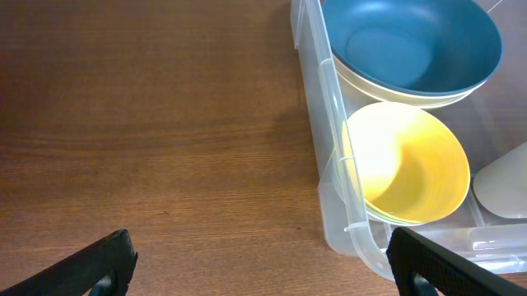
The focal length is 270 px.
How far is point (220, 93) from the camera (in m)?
0.350
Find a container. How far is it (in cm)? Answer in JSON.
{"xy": [486, 119], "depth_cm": 35.1}
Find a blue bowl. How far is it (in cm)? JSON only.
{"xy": [420, 45], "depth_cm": 36.2}
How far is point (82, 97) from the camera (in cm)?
34.0
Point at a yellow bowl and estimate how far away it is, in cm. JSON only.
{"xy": [410, 157], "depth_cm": 29.9}
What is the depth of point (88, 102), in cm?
33.7
